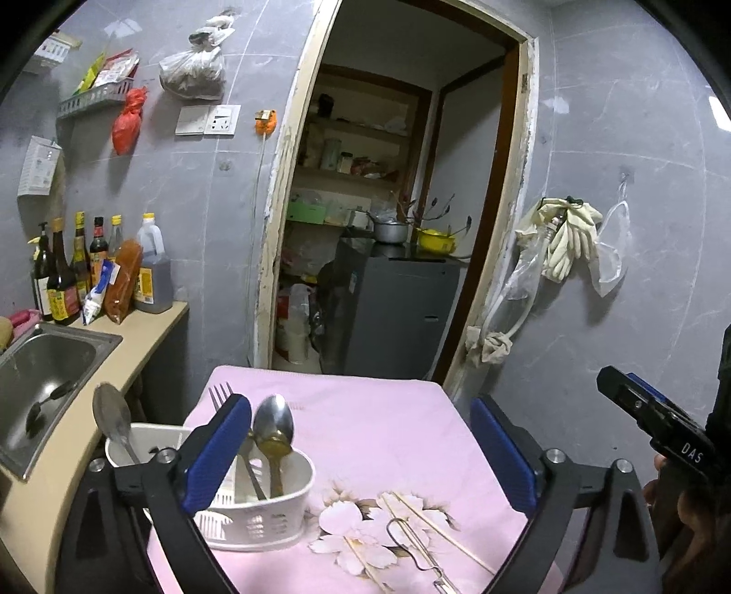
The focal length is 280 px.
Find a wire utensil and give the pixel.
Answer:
(414, 548)

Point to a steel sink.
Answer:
(41, 375)

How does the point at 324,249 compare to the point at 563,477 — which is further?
the point at 324,249

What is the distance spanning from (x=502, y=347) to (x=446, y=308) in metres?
0.557

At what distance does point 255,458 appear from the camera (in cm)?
22.3

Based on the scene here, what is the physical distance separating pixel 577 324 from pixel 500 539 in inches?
25.37

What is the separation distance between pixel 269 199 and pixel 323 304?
3.779ft

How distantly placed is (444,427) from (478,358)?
0.473 metres

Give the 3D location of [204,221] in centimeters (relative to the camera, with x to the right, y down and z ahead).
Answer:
(-40.1, -25.0, 61.5)

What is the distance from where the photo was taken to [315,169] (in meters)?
1.736

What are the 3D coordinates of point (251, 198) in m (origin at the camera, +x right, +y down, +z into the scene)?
(-0.276, -0.303, 0.626)

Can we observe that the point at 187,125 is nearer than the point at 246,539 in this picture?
No

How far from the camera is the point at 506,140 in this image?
0.741m

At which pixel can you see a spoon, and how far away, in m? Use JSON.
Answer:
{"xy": [273, 427], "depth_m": 0.215}

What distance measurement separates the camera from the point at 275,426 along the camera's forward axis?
0.710ft

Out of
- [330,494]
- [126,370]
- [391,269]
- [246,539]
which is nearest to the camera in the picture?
[246,539]

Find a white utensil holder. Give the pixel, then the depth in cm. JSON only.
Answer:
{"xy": [256, 512], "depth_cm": 17.0}

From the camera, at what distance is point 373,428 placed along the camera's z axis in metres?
0.432

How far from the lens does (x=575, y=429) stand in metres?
0.583

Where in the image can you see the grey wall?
[640,274]

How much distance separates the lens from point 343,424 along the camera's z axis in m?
0.425

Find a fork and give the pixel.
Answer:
(222, 394)

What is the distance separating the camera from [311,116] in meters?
1.554
